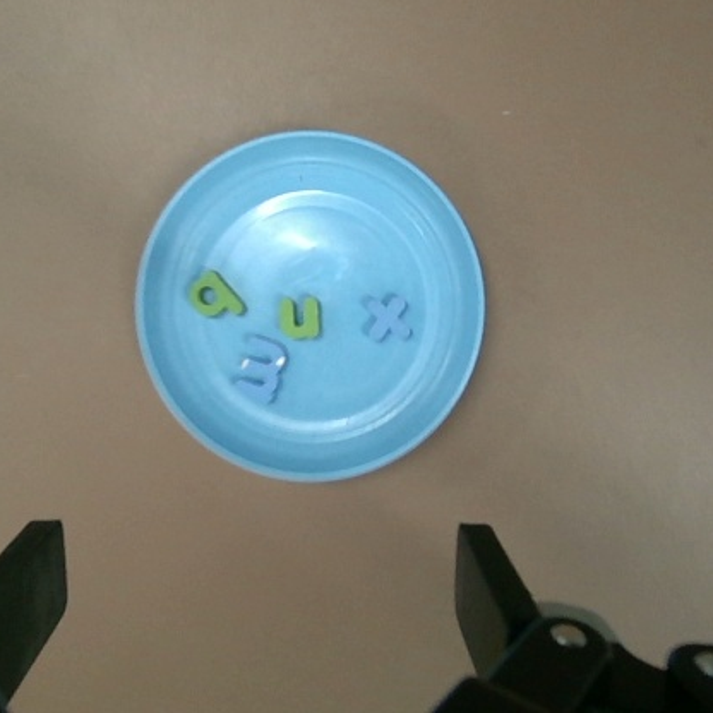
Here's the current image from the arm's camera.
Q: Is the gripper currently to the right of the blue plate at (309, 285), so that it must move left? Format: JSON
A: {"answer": false}
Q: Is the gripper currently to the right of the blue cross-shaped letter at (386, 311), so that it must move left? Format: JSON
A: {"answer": false}
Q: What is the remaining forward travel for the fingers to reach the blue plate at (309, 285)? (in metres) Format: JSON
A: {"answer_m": 0.242}
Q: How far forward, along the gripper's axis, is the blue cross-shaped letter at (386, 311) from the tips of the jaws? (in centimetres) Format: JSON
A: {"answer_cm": 23.1}
